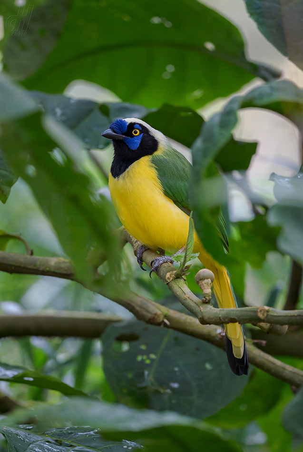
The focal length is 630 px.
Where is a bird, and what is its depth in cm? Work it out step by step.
Pixel: (164, 211)
Endpoints: (116, 119), (248, 372)
Size in the image = sqrt((248 - 116)^2 + (372 - 119)^2) = 285 px
Real size ≈ 28.3 cm
Distance from the camera = focal length * real size / size in the image = 630 * 28.3 / 285 = 62.6 cm
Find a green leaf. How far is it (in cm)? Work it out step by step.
Pixel: (168, 370)
Endpoints: (103, 349), (239, 393)
Size in the image = sqrt((239 - 103)^2 + (393 - 349)^2) = 143 px
Real size ≈ 13.6 cm
Distance from the camera = focal length * real size / size in the image = 630 * 13.6 / 143 = 59.9 cm
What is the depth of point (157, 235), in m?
0.615
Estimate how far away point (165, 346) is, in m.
0.612
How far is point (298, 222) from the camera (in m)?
0.350
